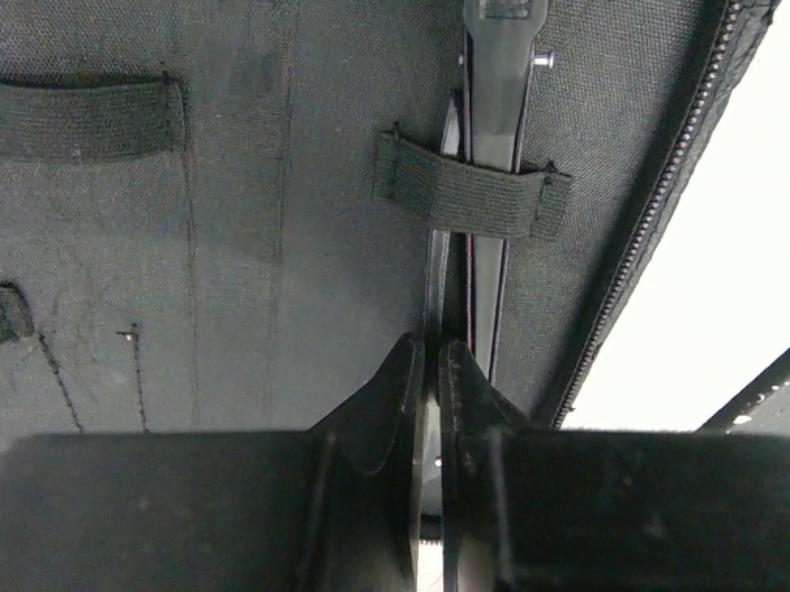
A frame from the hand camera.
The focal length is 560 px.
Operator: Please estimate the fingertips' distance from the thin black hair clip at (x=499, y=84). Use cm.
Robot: Roughly 7.0 cm
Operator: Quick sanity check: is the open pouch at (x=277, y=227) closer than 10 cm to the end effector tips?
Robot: Yes
